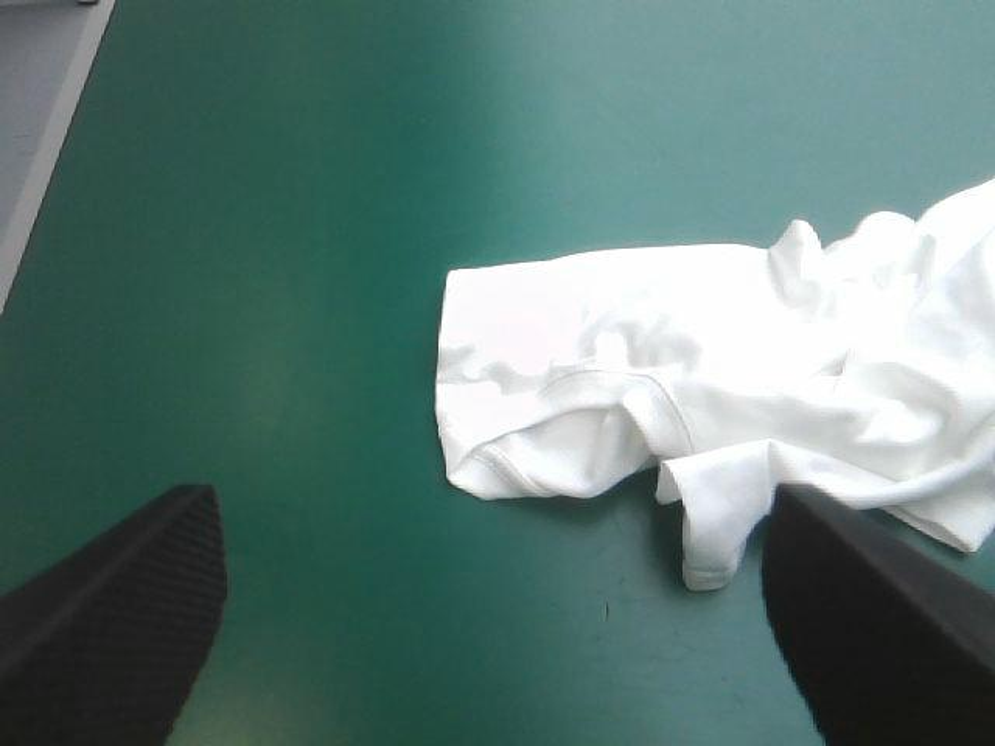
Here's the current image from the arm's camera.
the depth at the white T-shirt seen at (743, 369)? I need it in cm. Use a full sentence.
The camera sees the white T-shirt seen at (743, 369) at a depth of 41.0 centimeters.
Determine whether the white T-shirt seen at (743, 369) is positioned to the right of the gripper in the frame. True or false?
true
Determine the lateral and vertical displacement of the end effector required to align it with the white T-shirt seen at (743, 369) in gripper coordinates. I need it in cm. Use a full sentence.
Aligning the claw with the white T-shirt seen at (743, 369) in gripper coordinates takes 13.5 centimeters right and 9.0 centimeters down.
